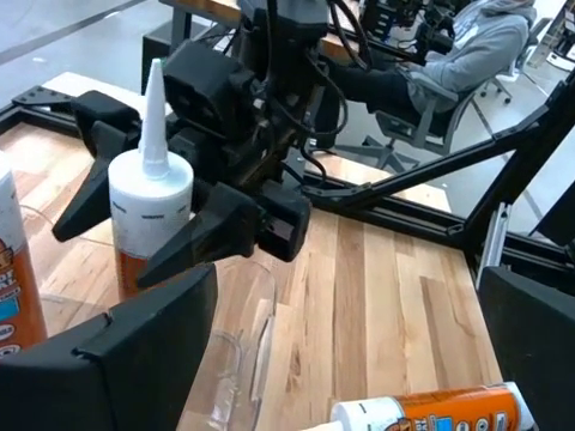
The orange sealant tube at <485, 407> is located 36.9 centimetres from the end effector's fingertips.
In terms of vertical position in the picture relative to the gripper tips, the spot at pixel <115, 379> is further down.
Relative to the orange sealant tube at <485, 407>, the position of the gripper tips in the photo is higher.
